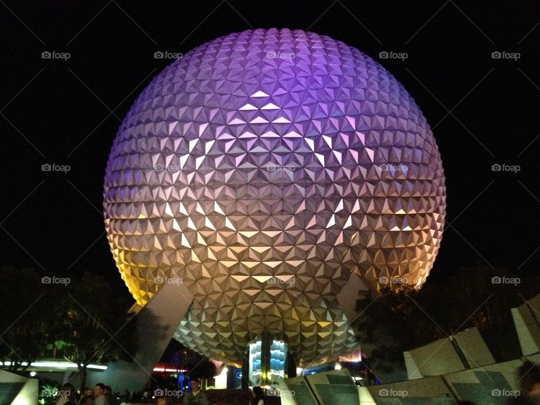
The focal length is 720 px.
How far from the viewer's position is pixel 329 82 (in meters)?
29.9

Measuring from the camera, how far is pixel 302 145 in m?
28.5

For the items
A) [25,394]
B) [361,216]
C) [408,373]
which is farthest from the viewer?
[361,216]

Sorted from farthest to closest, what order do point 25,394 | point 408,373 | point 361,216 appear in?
1. point 361,216
2. point 408,373
3. point 25,394

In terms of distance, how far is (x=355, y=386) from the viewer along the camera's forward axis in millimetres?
14164

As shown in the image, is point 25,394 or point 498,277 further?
point 498,277

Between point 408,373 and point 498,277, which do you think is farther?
point 498,277

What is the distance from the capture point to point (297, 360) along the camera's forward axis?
3130 cm

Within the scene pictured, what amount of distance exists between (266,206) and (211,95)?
5284 mm

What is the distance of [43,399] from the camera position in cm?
2639

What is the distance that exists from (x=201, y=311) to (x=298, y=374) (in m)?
6.36

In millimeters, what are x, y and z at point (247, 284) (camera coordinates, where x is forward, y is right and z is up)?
(28844, -907, -3282)

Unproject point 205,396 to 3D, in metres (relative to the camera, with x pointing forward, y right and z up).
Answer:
(14.84, -1.32, -3.97)

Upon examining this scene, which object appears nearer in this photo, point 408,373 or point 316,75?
point 408,373

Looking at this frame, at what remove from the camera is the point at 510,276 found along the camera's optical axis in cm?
3500

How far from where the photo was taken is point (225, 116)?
29.1 metres

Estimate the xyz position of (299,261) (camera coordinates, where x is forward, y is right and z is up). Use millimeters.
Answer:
(28562, 1165, -2340)

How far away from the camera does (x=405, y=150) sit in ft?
99.6

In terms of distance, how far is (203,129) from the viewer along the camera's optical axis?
95.6 ft

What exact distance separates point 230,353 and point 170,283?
14.6 ft

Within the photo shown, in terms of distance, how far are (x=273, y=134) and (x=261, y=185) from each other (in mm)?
2073

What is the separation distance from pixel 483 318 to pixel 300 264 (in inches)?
389

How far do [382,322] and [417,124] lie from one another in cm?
884
